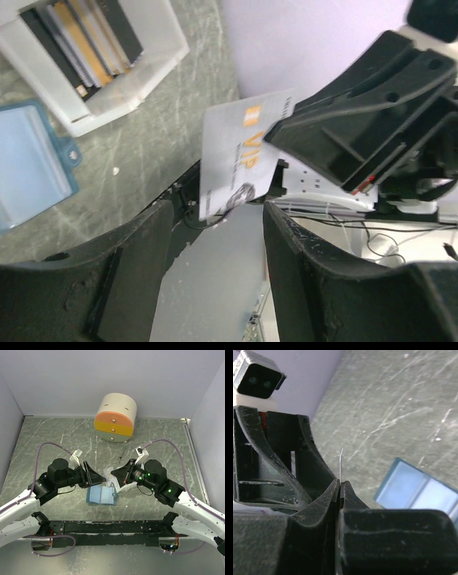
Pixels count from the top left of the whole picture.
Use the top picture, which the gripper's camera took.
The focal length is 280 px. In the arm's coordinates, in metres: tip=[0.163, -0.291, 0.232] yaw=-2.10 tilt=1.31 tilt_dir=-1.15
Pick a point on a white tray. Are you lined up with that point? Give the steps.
White tray: pixel (137, 85)
Spot straight below the gripper: (13, 197)
Offset right in the picture ≈ 0.088 m
Offset up in the picture ≈ 0.117 m
Picture right, in the arm's axes = (cos(yaw), sin(yaw)) = (cos(-2.10), sin(-2.10)) = (-0.505, -0.863)
Picture up, in the arm's axes = (-sin(yaw), cos(yaw)) = (0.863, -0.505)
Move = offset right × picture right + offset up × picture up = 0.088 × (-0.505, -0.863) + 0.117 × (0.863, -0.505) = (0.057, -0.135) m
New position = tip + move = (0.163, -0.291) + (0.057, -0.135) = (0.220, -0.426) m
Distance to move = √(0.057² + (-0.135)²) = 0.147 m
Lined up (within 0.02 m)? 0.147 ≥ 0.02, so no
